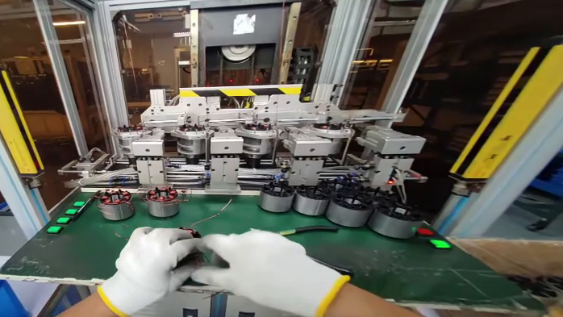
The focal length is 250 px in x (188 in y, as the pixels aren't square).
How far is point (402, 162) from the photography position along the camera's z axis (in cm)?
59.9

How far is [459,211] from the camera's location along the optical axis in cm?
64.6

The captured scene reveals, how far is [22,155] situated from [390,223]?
67.5 cm

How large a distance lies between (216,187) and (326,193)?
0.214m

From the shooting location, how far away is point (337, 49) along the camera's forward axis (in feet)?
3.754

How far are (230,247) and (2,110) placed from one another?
464mm

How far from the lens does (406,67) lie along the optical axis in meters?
0.884

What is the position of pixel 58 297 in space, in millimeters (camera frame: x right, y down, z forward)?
(-469, 418, 402)

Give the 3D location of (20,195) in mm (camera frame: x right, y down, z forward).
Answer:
(-533, 102, 372)

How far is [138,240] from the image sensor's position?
0.282 metres

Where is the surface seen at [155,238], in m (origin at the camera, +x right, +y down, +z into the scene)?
(-0.151, 0.135, 0.283)

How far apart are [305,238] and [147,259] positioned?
29.2 cm

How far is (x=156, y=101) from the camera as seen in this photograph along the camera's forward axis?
649mm

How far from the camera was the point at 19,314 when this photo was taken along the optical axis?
0.958 ft

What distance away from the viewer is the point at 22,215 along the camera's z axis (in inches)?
15.29

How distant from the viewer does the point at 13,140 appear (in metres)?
0.319

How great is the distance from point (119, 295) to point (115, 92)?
1089 mm
